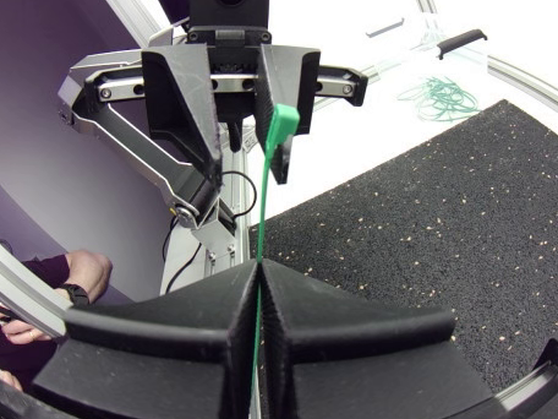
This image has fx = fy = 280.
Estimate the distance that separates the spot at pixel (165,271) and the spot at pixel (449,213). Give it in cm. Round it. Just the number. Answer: 56
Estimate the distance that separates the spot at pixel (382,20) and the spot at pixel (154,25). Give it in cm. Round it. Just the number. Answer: 62
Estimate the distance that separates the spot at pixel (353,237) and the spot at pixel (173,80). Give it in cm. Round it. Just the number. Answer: 35
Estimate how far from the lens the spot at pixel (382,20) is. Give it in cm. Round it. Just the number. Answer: 62
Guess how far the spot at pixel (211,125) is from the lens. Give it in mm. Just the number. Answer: 93
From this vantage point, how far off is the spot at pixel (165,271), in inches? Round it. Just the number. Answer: 23
